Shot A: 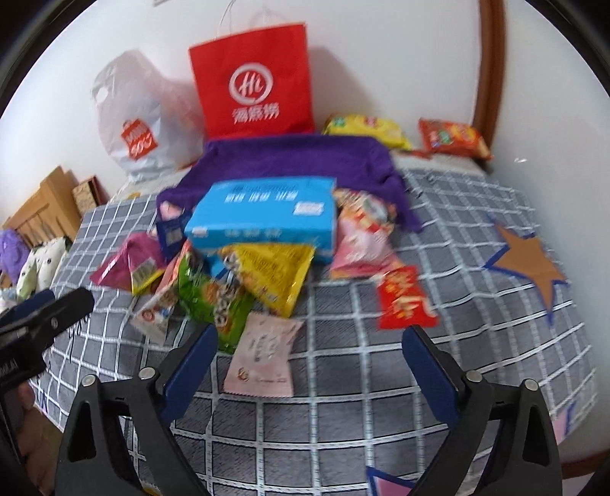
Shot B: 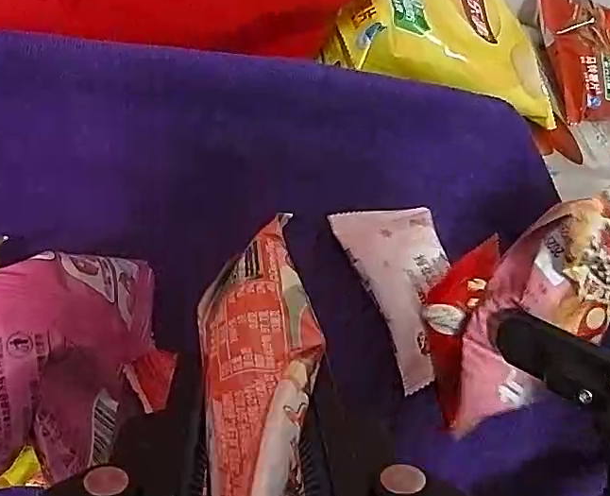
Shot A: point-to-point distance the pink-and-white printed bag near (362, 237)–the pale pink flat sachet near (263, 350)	13.0 cm
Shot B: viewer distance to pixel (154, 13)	20.3 cm
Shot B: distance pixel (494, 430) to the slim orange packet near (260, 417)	17.8 cm
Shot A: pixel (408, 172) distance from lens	36.0 cm
